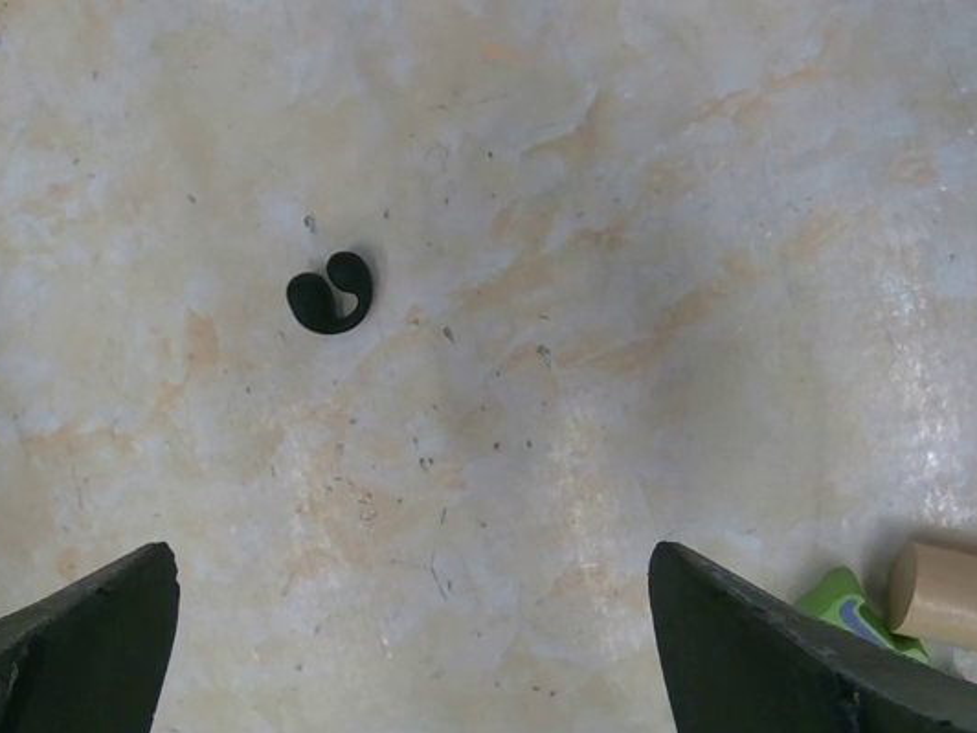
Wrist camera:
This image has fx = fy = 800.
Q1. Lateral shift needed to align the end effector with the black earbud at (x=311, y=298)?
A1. 3.3 centimeters left.

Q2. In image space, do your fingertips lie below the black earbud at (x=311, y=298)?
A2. Yes.

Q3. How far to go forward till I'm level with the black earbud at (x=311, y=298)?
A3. Approx. 11.1 centimeters.

